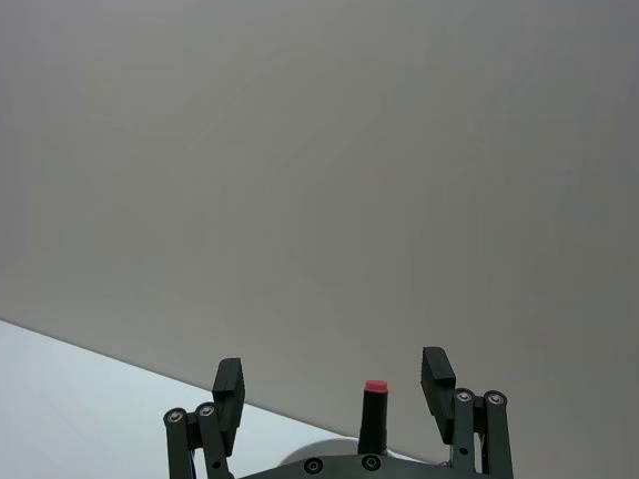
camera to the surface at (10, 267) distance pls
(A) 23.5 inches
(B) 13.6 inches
A

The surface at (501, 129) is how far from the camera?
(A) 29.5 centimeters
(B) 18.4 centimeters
A

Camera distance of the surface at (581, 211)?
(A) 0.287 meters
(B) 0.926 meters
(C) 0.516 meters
A

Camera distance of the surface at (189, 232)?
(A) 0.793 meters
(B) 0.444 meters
B

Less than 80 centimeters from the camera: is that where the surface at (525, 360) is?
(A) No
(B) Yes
B

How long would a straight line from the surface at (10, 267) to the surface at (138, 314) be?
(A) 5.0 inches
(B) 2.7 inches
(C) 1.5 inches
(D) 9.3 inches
D

